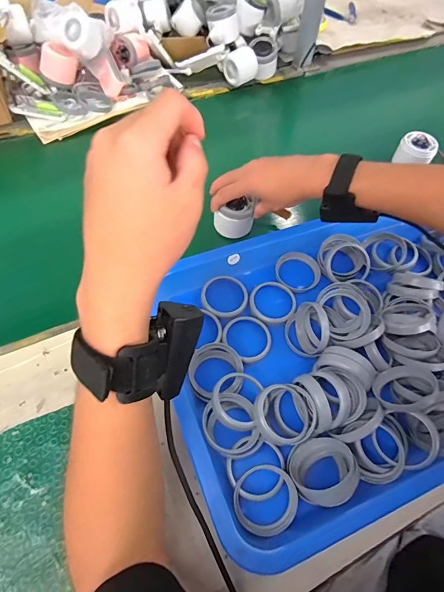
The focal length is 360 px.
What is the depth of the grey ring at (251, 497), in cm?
33.6
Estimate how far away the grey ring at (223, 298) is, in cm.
44.7
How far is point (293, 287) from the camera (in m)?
0.471
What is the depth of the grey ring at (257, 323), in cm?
42.2
